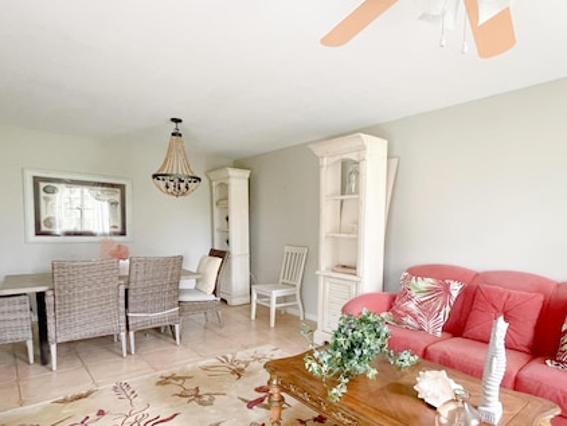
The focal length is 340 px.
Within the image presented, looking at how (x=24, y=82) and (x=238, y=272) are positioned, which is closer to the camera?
(x=24, y=82)

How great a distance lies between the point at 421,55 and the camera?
2.26 m

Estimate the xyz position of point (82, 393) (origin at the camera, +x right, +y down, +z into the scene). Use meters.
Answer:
(-1.48, 1.35, 2.55)

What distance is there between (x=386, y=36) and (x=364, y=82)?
655 millimetres

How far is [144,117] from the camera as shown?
3.90 metres

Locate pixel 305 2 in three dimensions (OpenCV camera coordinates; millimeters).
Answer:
(125, -1016, 1842)

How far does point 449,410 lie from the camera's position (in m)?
1.13

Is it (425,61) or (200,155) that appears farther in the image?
(200,155)

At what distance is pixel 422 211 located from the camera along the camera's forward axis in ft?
10.6

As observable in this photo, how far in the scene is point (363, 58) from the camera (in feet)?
7.71

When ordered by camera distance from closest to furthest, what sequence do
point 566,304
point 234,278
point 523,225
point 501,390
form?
point 501,390 → point 566,304 → point 523,225 → point 234,278

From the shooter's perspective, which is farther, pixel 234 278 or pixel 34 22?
pixel 234 278

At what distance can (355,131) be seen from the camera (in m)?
3.99

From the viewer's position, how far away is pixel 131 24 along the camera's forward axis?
84.8 inches

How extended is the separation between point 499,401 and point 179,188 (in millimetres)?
3388

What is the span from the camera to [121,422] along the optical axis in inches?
84.2

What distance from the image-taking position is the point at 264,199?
5428 millimetres

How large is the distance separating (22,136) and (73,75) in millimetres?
2259

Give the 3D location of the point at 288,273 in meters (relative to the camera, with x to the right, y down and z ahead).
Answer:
(0.09, 0.88, 4.78)

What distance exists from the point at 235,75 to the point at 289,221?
2.49 meters

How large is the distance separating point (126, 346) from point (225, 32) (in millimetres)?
3007

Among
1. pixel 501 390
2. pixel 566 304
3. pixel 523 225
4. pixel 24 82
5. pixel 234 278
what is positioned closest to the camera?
pixel 501 390

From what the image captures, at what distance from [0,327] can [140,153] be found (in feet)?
9.59
